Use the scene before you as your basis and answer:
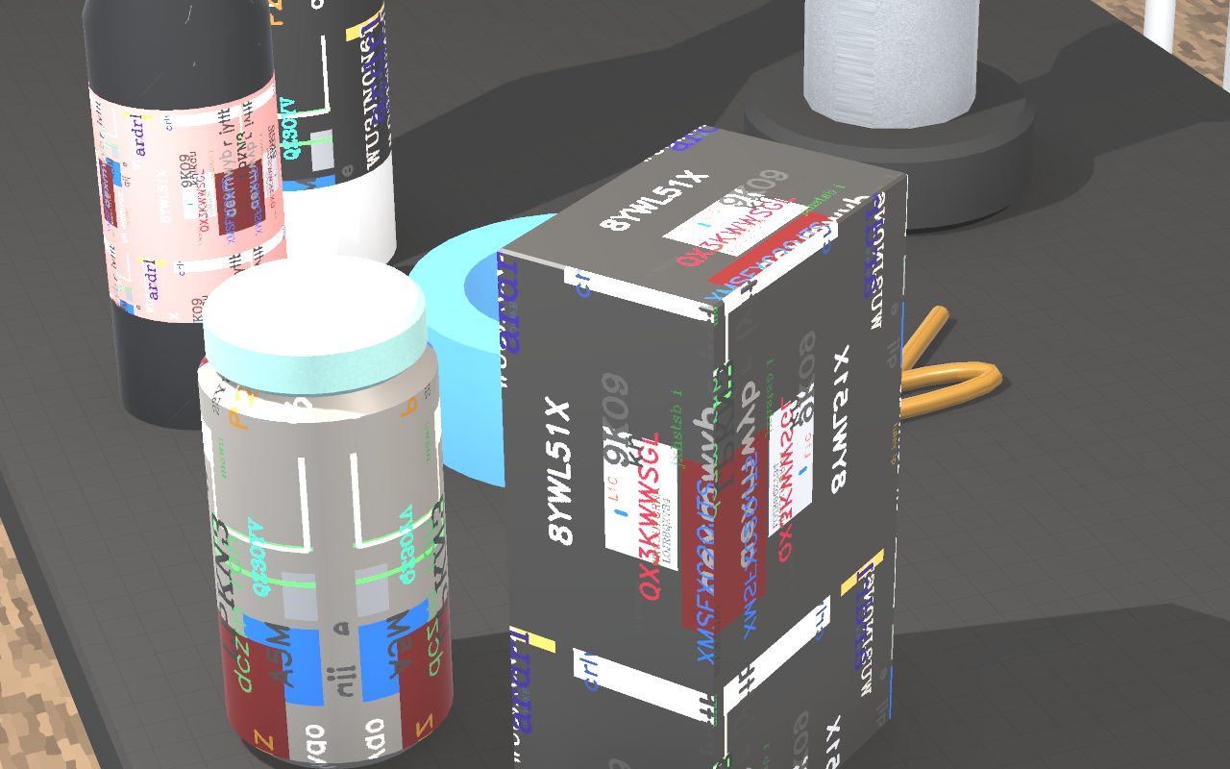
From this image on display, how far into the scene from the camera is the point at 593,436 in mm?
759

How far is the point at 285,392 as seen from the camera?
79.3 cm

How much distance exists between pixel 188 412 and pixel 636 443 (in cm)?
31.1

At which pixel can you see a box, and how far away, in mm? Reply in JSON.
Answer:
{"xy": [704, 460], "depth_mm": 742}

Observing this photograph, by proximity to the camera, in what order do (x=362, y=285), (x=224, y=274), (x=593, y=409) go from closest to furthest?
(x=593, y=409), (x=362, y=285), (x=224, y=274)

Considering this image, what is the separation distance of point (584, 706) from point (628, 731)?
0.046 feet

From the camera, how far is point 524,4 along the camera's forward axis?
54.60 inches

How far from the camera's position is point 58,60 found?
1.334 m

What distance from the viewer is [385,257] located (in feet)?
3.746

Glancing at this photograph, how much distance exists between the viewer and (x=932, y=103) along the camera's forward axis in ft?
3.806

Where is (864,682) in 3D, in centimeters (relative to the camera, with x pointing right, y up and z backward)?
(6.9, -8.2, -84.6)

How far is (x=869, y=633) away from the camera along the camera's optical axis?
84.1cm

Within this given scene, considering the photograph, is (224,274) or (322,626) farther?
(224,274)

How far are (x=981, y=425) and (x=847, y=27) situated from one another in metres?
0.196

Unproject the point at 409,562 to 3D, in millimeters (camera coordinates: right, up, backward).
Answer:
(-55, -48, -825)

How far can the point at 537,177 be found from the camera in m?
1.213

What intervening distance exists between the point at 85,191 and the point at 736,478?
1.712ft

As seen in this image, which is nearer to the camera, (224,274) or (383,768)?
(383,768)
